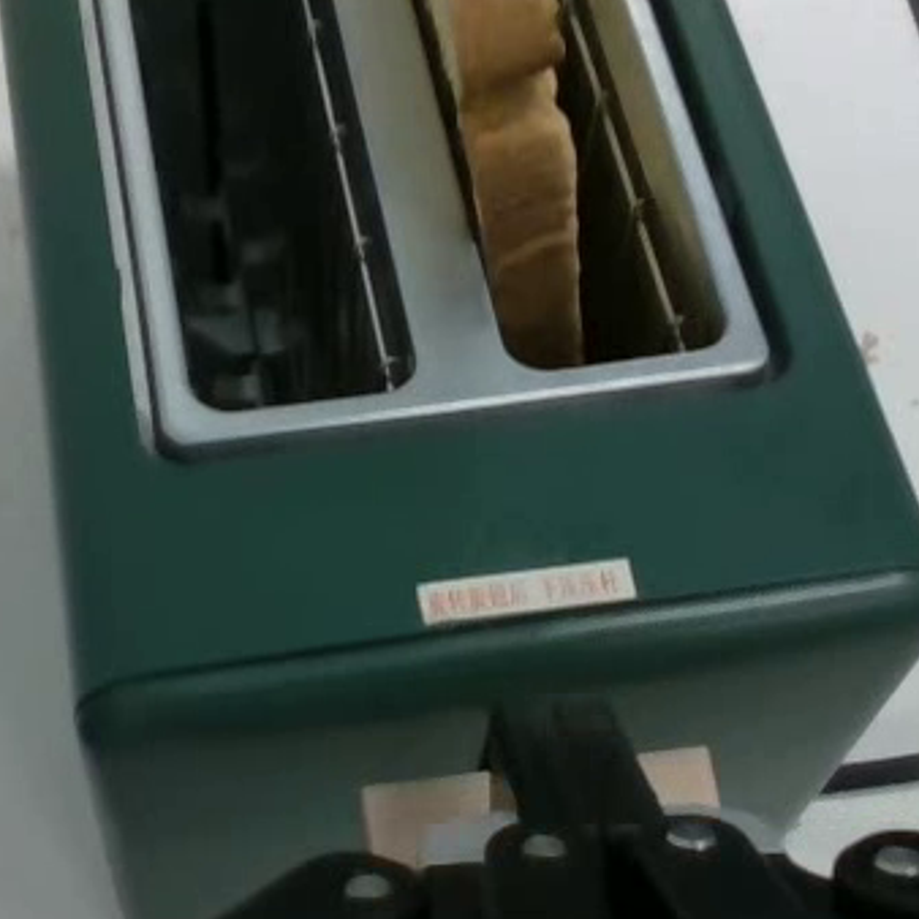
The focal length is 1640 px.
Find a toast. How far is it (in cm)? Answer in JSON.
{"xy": [515, 145], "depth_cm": 24.8}
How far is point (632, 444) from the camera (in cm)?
23.8
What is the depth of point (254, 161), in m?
0.356
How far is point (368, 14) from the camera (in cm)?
28.4
